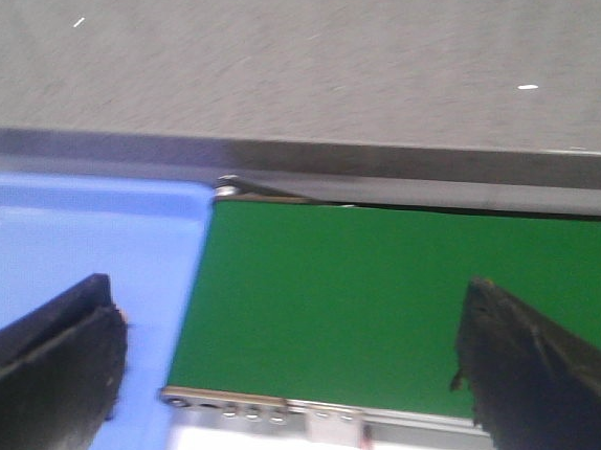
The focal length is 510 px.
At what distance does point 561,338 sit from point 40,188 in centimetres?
49.5

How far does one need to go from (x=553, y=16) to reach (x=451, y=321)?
36.0cm

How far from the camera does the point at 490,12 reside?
52.3cm

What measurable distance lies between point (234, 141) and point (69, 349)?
0.347 meters

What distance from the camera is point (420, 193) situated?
17.32 inches

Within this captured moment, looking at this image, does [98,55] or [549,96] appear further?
[98,55]

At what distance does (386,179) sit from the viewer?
0.434 metres

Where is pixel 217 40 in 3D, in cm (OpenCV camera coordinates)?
(-8.4, -18.7, 51.2)

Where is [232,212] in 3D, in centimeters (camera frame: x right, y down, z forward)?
(-5.3, -0.9, 40.1)

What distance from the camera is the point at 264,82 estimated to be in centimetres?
46.4

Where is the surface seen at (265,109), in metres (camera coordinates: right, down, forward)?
(-0.030, -0.100, 0.439)

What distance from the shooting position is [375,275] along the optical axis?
361mm

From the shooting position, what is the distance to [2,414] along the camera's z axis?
0.071m

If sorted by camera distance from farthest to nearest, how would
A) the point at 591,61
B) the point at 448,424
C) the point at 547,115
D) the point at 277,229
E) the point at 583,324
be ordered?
the point at 591,61 > the point at 547,115 > the point at 277,229 > the point at 583,324 > the point at 448,424

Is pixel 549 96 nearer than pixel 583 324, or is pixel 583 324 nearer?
pixel 583 324

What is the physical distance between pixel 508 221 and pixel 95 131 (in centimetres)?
33.8

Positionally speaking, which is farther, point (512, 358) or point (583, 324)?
point (583, 324)

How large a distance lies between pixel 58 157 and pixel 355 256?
0.954 ft

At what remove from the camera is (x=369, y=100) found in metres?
0.441

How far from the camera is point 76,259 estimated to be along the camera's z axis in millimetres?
463

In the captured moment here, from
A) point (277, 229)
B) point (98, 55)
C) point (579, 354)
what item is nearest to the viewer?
point (579, 354)

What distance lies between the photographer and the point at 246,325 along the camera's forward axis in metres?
0.343

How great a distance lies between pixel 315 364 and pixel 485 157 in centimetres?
21.0
